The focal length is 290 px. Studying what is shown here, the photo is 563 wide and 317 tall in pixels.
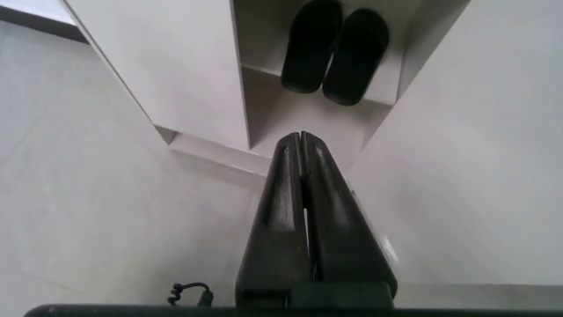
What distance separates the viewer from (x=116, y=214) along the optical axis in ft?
2.712

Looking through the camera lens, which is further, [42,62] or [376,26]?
[42,62]

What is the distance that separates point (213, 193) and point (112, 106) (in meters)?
0.474

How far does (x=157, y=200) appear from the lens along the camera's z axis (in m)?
0.835

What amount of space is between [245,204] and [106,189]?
16.49 inches

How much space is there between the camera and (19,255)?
0.807 metres

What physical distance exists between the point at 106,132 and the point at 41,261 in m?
0.409

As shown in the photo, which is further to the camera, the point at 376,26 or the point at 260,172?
the point at 260,172

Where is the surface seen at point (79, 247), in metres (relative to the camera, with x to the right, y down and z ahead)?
(-0.561, 0.257, 0.805)

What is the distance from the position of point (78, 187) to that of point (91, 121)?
0.227 m

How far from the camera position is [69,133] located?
93.1 centimetres

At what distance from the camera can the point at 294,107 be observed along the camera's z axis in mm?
776

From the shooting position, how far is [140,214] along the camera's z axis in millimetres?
824

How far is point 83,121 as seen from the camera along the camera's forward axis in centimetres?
94.5

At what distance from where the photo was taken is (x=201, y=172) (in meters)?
0.852

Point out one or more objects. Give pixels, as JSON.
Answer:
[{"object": "black slippers", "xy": [335, 48]}]

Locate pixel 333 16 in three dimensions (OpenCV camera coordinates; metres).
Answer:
(0.106, -0.270, 0.548)
